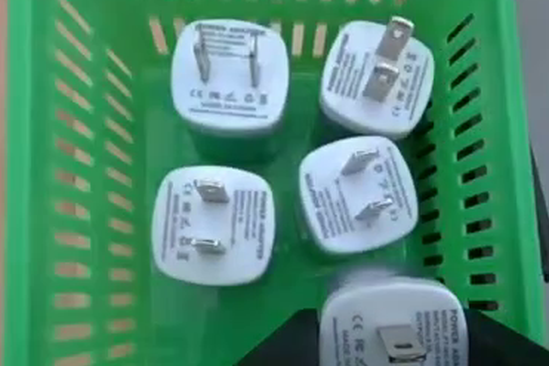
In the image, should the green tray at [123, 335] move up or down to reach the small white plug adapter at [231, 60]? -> up
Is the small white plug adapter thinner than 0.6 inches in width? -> no
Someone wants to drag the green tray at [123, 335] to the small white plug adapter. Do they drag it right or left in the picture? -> right
